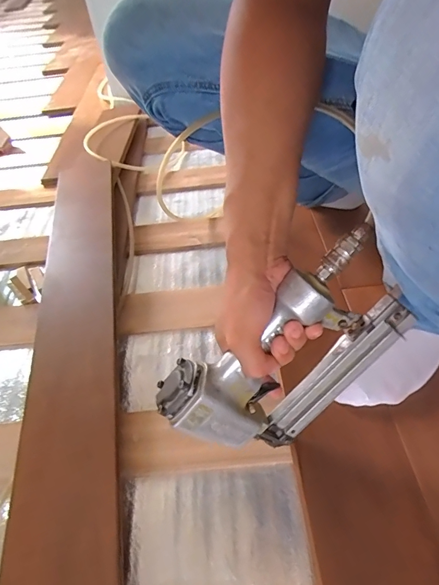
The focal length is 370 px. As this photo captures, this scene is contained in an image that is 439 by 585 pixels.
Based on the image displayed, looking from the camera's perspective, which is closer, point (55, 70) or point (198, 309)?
point (198, 309)

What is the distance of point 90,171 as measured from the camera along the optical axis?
85.3 centimetres

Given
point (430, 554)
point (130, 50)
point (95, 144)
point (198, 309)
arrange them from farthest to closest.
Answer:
point (95, 144) > point (198, 309) > point (130, 50) > point (430, 554)

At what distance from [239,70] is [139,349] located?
0.402 metres

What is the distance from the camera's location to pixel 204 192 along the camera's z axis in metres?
0.832

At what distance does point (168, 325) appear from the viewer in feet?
1.946

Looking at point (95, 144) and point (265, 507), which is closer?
point (265, 507)

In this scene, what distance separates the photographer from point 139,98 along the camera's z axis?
17.99 inches

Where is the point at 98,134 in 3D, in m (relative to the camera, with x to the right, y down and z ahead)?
(-0.310, -0.407, 0.936)

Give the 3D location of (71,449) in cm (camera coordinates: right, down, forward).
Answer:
(-18.0, 19.0, 44.9)

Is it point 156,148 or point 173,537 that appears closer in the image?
point 173,537

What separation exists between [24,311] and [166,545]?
0.424 metres

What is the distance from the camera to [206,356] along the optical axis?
55.9 cm

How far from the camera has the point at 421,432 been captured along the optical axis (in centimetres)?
43.4

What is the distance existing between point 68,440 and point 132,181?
0.594 meters

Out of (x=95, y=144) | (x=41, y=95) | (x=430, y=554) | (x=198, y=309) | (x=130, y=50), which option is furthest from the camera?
(x=41, y=95)

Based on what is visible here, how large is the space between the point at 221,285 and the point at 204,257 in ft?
0.283

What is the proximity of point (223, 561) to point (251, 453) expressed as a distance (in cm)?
11.0

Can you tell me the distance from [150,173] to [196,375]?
2.123ft

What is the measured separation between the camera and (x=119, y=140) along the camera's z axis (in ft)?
3.100

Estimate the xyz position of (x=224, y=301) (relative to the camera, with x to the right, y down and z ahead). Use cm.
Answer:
(0.9, 1.4, 60.9)

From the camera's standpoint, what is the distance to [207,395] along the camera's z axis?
1.158 feet

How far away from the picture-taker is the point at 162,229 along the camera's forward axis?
735 millimetres
